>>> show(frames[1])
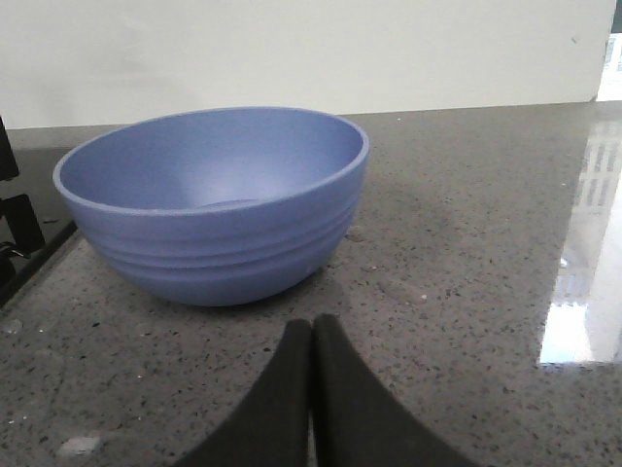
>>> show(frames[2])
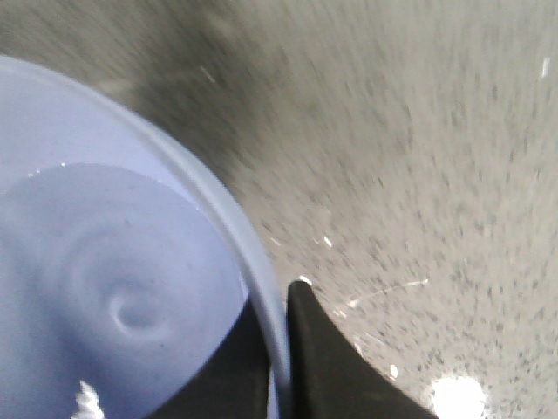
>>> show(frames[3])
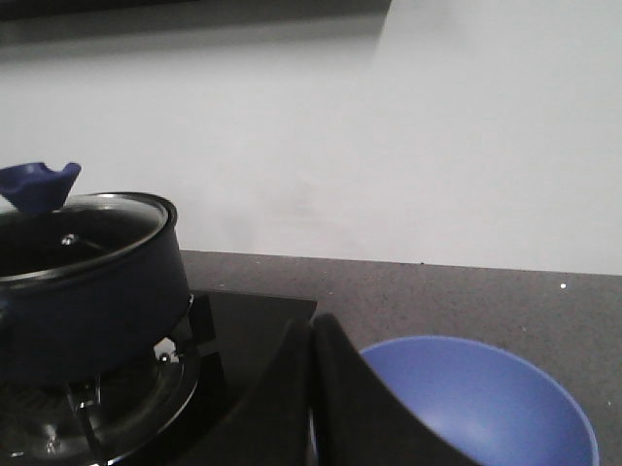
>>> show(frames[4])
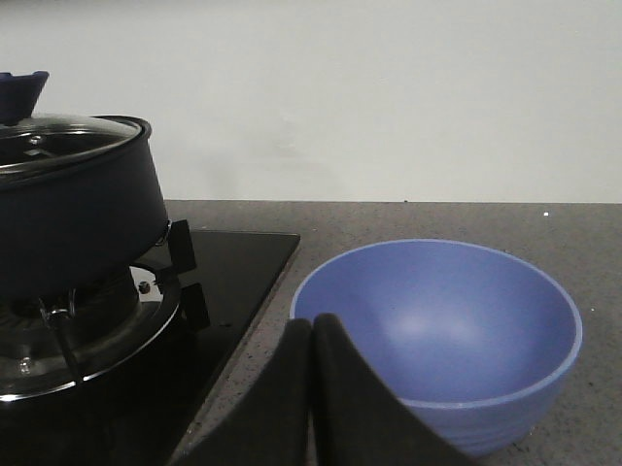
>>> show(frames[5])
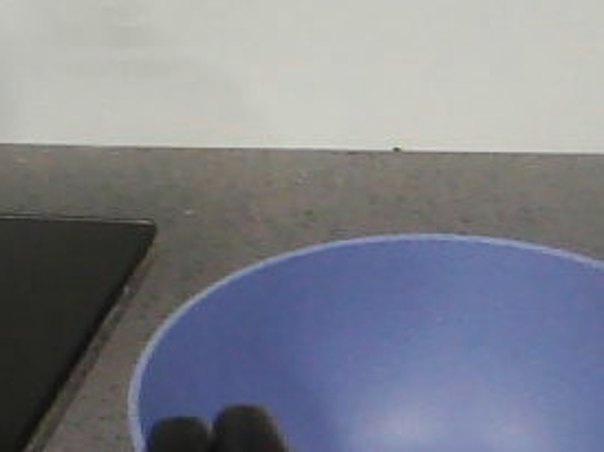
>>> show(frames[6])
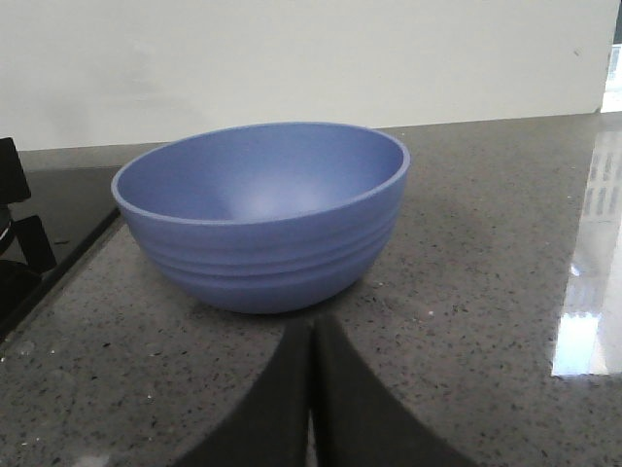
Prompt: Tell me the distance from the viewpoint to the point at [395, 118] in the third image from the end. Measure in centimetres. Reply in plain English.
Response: I'd estimate 54.4 centimetres.

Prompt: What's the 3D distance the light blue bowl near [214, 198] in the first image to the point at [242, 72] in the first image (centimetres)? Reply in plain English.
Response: About 27.6 centimetres apart.

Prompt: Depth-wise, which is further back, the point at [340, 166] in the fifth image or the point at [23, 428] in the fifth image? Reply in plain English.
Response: That's the point at [340, 166] in the fifth image.

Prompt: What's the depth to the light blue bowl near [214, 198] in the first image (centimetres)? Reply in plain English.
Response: 31.2 centimetres or so.

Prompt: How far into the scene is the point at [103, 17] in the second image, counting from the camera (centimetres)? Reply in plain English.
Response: I'd estimate 21.4 centimetres.

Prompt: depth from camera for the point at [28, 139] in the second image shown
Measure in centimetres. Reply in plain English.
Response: Around 13.0 centimetres.

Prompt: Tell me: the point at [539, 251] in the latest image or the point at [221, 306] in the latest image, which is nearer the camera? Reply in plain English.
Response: The point at [221, 306] in the latest image is nearer the lens.

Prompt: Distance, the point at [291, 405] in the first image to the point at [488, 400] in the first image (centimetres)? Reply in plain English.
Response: roughly 13.2 centimetres

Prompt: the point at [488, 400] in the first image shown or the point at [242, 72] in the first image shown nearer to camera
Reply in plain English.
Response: I'd say the point at [488, 400] in the first image shown.

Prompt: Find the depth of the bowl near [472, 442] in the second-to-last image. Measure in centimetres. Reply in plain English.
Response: Depth: 32.7 centimetres.

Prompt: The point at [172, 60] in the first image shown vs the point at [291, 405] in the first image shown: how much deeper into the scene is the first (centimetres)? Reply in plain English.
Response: Just about 45.3 centimetres.

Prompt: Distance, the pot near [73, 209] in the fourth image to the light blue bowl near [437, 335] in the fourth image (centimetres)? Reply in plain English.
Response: I get 24.5 centimetres.

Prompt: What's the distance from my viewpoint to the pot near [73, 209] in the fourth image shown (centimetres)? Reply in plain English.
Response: 29.2 centimetres, roughly.

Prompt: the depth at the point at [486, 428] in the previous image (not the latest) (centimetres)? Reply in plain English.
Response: I'd say 32.6 centimetres.

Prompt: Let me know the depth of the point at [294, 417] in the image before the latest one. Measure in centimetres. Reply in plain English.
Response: The point at [294, 417] in the image before the latest one sits about 33.2 centimetres away.

